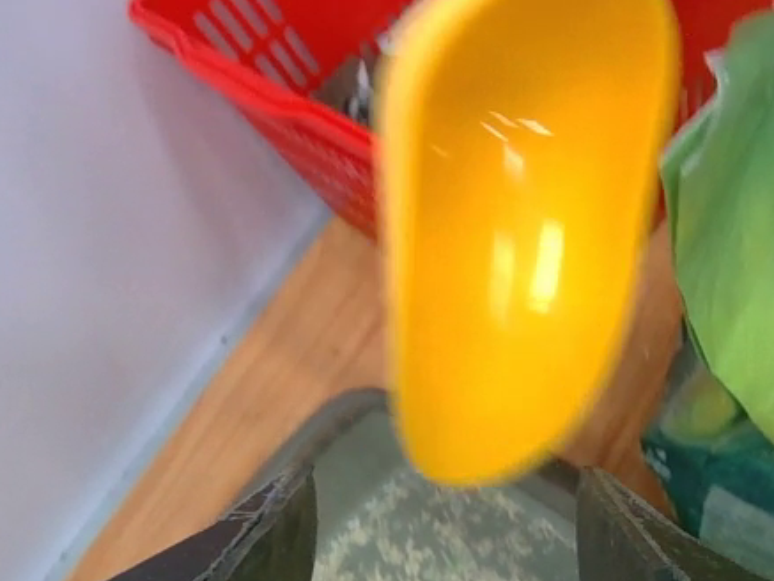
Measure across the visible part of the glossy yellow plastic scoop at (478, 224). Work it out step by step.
True size ≈ 6.0 cm
Edge pixels: (379, 224), (649, 224)
Size in pixels = 649 - 379 = 270 px
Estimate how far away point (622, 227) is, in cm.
16.9
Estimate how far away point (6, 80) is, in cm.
48.7
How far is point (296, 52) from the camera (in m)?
0.592
